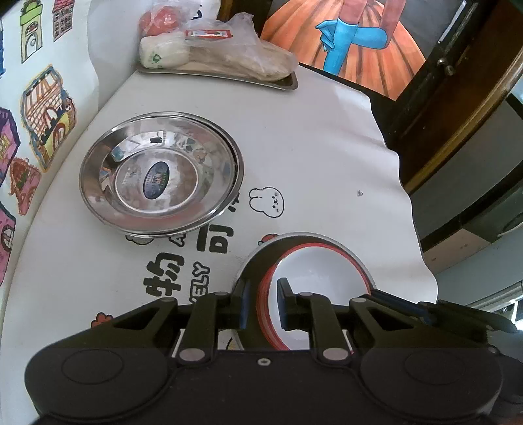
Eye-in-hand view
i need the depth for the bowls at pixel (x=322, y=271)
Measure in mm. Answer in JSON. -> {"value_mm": 177}
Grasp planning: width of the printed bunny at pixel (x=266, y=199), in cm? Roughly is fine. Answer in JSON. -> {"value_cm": 4}
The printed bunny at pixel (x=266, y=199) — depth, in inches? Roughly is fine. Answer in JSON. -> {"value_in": 11}
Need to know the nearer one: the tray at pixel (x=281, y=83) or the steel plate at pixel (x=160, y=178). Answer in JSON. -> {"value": "steel plate"}
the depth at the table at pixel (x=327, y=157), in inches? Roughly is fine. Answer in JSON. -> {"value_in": 13}
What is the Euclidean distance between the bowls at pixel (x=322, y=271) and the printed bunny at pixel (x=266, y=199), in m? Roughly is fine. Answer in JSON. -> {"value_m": 0.12}
